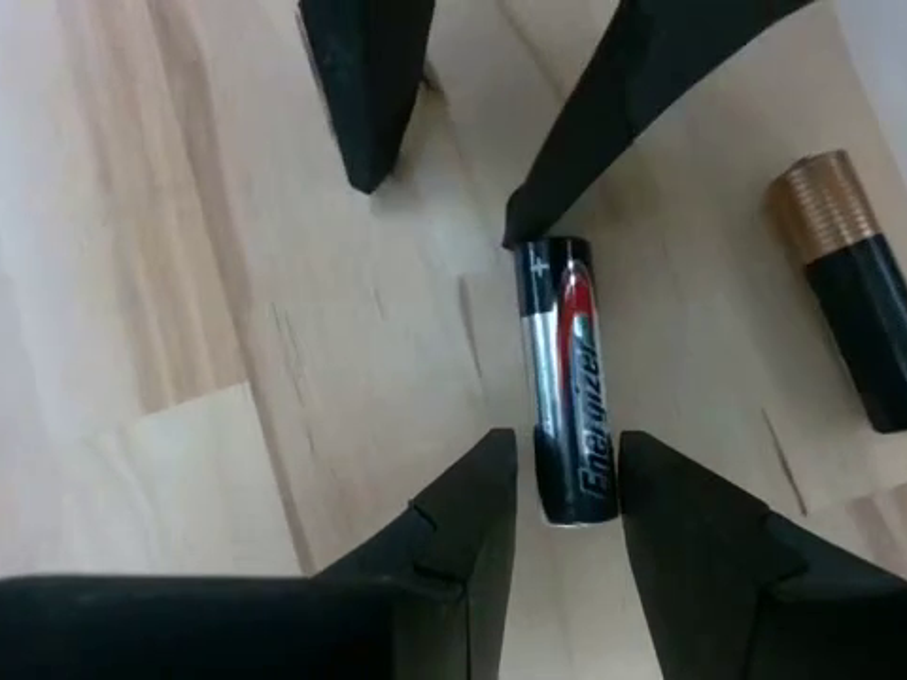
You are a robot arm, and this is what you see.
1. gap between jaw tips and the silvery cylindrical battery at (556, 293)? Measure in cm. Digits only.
2.9
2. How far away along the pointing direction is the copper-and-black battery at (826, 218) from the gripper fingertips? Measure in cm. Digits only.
1.0
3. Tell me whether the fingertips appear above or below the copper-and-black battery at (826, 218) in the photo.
below
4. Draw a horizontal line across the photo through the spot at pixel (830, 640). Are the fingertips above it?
yes
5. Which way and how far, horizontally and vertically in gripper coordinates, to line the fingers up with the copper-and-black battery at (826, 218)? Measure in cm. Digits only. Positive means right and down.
4.4, -4.0
